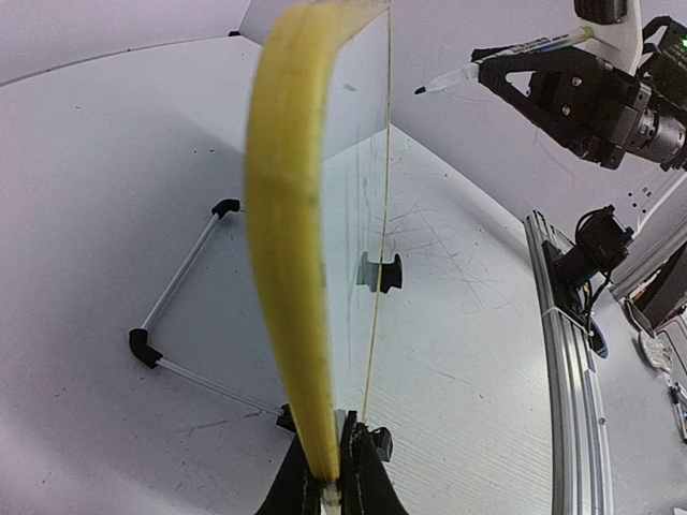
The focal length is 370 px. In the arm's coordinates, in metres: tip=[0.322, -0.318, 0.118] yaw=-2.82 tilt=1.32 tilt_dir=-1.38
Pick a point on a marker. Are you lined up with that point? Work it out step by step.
Marker: pixel (581, 34)
Going straight down, the gripper lands at: (239, 492)
Gap right in the picture ≈ 0.106 m
Gap up in the picture ≈ 0.190 m
Picture right, in the arm's axes = (cos(yaw), sin(yaw)) = (cos(-2.82), sin(-2.82)) = (-0.949, -0.316)
Picture up, in the arm's axes = (-sin(yaw), cos(yaw)) = (0.316, -0.949)
Move = gap right × picture right + gap up × picture up = 0.106 × (-0.949, -0.316) + 0.190 × (0.316, -0.949) = (-0.041, -0.214) m
Goal = tip + move = (0.322, -0.318) + (-0.041, -0.214) = (0.281, -0.532) m
Length of the move = √((-0.041)² + (-0.214)²) = 0.218 m
Lined up (within 0.02 m)? 0.218 ≥ 0.02, so no
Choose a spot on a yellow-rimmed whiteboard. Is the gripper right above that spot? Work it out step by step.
Yellow-rimmed whiteboard: pixel (318, 122)
Going straight down, the gripper lands at: (239, 492)
Gap right in the picture ≈ -0.040 m (measured in the arm's xy plane; from this camera angle, the point appears right of the landing spot)
Gap up in the picture ≈ -0.003 m
Picture right, in the arm's axes = (cos(yaw), sin(yaw)) = (cos(-2.82), sin(-2.82)) = (-0.949, -0.316)
Picture up, in the arm's axes = (-sin(yaw), cos(yaw)) = (0.316, -0.949)
Move = gap right × picture right + gap up × picture up = -0.040 × (-0.949, -0.316) + (-0.003) × (0.316, -0.949) = (0.037, 0.015) m
Goal = tip + move = (0.322, -0.318) + (0.037, 0.015) = (0.359, -0.303) m
Length of the move = √(0.037² + 0.015²) = 0.040 m
Lined up (within 0.02 m)? 0.040 ≥ 0.02, so no
